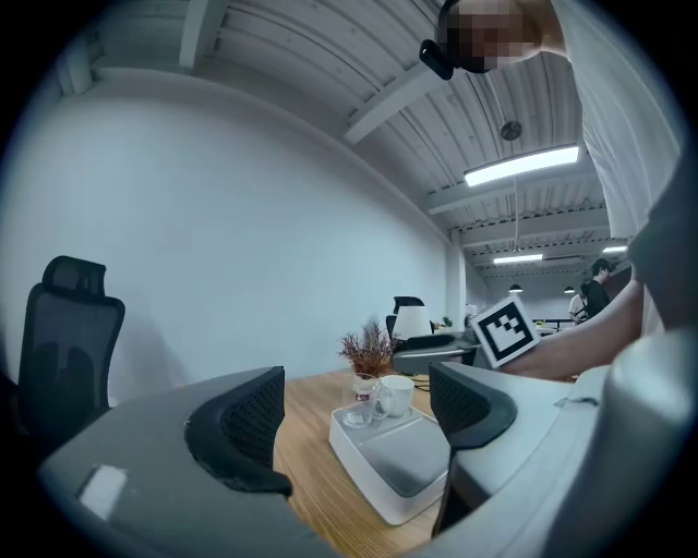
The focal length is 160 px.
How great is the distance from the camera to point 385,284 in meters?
1.737

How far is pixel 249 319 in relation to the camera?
907 millimetres

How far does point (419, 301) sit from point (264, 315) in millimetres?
1170

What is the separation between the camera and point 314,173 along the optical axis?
122.4cm

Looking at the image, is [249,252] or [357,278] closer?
[249,252]

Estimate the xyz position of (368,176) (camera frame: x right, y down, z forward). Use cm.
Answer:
(17.2, -115.5, 164.5)

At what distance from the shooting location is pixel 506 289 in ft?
12.495

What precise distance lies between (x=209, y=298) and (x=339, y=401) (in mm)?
879

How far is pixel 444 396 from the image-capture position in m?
0.068

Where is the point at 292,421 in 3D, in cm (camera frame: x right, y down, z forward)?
(-16.0, 38.0, 34.7)

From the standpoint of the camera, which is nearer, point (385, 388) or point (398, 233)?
point (385, 388)

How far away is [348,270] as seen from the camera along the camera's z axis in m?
1.422

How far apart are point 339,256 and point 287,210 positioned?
54.6cm

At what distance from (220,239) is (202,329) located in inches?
21.21

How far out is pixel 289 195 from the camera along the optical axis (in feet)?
3.576

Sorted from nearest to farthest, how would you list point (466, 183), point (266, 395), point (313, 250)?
1. point (266, 395)
2. point (313, 250)
3. point (466, 183)

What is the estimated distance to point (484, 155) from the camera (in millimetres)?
1336
